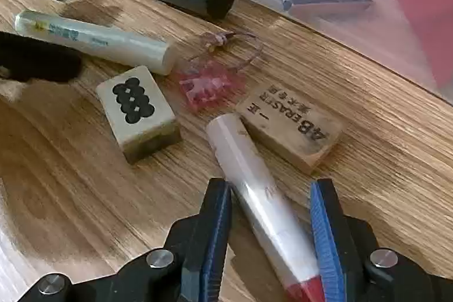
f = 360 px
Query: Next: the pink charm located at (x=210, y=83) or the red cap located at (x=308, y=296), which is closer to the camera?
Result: the red cap
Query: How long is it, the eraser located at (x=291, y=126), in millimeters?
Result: 42 millimeters
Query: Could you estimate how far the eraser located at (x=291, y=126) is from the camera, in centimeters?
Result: 14.2 centimeters
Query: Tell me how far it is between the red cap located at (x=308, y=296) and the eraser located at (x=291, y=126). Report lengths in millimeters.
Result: 66 millimeters
